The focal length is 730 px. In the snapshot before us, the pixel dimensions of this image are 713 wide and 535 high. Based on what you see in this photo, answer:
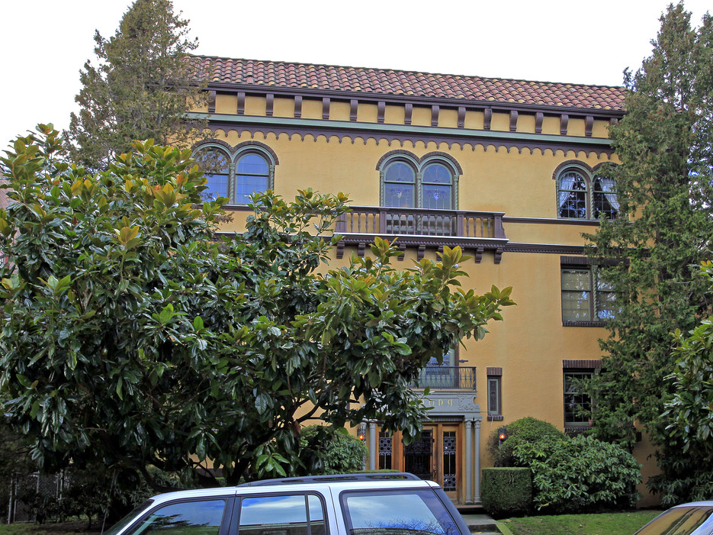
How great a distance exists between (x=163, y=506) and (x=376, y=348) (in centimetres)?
293

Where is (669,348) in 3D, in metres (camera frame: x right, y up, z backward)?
(7.16, -1.85, -16.41)

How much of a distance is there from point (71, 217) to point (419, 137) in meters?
13.2

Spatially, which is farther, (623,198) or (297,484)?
(623,198)

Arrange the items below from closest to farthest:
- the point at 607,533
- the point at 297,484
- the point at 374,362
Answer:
the point at 297,484, the point at 374,362, the point at 607,533

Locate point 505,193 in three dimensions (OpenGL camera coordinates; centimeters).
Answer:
(423, 210, -2055)

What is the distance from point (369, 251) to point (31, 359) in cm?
1233

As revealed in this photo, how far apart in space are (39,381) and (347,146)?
1325 centimetres

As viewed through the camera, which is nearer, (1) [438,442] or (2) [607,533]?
(2) [607,533]

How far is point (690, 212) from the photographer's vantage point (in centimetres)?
1762

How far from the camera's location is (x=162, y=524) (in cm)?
639

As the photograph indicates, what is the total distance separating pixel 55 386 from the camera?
28.0ft

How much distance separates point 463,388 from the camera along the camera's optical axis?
742 inches

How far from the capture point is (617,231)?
18399mm

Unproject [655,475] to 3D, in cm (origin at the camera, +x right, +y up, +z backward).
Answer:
(749, -522, -1799)

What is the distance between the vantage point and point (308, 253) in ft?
36.7

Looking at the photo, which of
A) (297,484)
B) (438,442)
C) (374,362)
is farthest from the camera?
(438,442)

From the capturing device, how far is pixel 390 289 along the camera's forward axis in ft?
28.2

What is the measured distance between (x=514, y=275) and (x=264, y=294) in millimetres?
11726

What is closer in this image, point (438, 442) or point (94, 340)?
point (94, 340)

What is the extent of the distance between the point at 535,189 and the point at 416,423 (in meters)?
12.6

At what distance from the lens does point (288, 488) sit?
6.60m

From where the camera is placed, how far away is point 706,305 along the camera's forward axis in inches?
686
